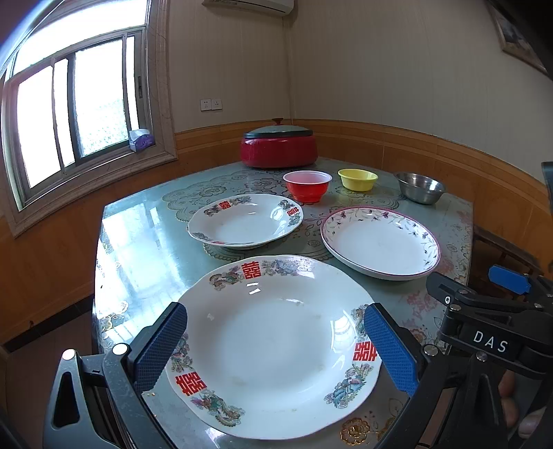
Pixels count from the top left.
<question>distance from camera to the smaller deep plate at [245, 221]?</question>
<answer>407 millimeters</answer>
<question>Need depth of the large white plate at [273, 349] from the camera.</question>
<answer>195 millimeters</answer>
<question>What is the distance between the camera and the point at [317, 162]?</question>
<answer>871 millimeters</answer>
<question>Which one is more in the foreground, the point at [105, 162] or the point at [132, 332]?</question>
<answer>The point at [132, 332]</answer>
